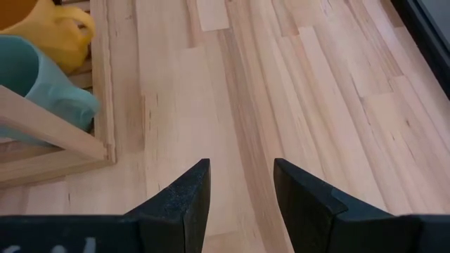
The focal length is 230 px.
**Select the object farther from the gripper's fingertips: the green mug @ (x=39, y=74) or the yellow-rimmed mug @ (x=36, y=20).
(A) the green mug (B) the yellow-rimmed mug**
(B)

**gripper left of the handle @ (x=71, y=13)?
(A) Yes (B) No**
(B)

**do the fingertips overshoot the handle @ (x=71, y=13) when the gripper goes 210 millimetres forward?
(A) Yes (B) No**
(A)

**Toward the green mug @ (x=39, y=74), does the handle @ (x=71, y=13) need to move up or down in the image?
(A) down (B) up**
(A)

